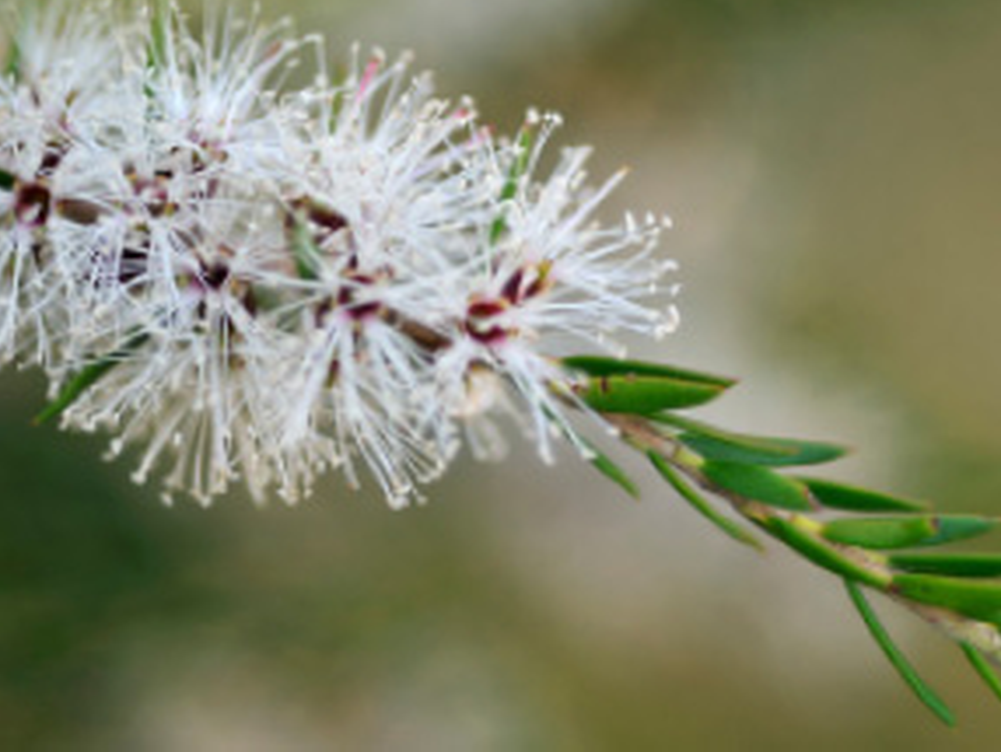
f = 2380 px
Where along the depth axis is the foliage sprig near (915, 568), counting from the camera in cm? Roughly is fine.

14 cm

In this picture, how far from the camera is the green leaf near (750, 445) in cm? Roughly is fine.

14 cm

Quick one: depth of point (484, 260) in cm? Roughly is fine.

15 cm

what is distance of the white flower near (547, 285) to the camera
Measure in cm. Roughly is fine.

15 cm

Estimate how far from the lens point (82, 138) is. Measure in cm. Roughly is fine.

15 cm

